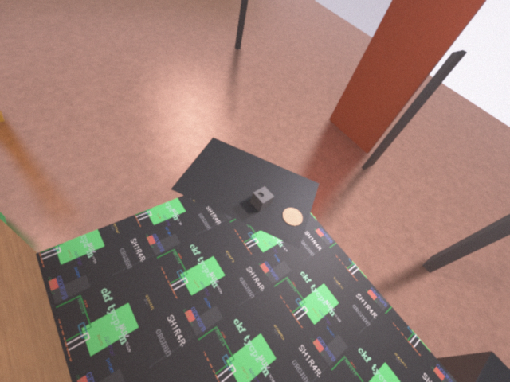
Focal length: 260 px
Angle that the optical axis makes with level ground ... 51°
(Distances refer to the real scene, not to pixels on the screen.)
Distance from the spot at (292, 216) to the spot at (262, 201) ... 6.4 inches
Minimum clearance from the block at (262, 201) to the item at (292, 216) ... 2.5 inches
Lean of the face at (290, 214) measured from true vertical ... 90°
